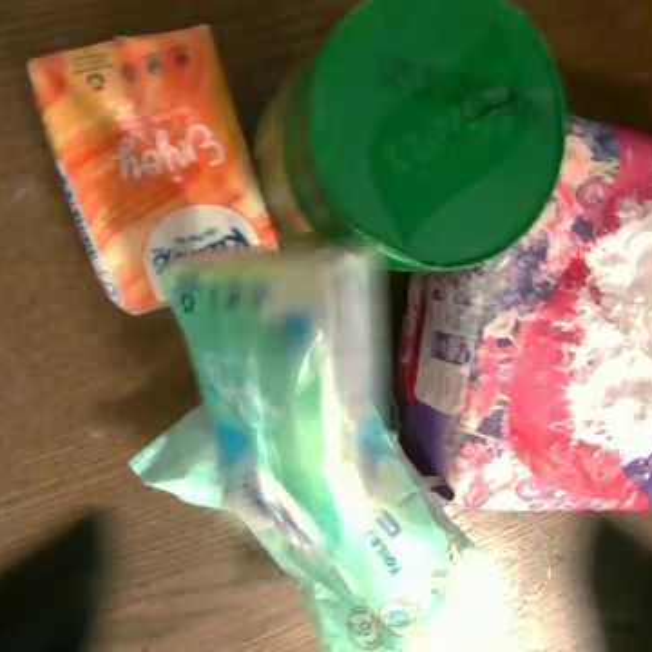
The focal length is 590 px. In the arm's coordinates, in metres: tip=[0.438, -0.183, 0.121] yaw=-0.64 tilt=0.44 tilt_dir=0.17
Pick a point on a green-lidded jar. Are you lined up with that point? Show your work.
Green-lidded jar: at (410, 138)
Spot straight below the gripper: (233, 380)
Gap right in the picture ≈ 0.030 m
Gap up in the picture ≈ 0.072 m
Picture right, in the arm's axes = (cos(yaw), sin(yaw)) = (cos(-0.64), sin(-0.64)) = (0.802, -0.597)
Picture up, in the arm's axes = (-sin(yaw), cos(yaw)) = (0.597, 0.802)
Move = gap right × picture right + gap up × picture up = 0.030 × (0.802, -0.597) + 0.072 × (0.597, 0.802) = (0.067, 0.040) m
Goal = tip + move = (0.438, -0.183) + (0.067, 0.040) = (0.505, -0.143) m
Length of the move = √(0.067² + 0.040²) = 0.078 m
Lined up (within 0.02 m)? 0.078 ≥ 0.02, so no
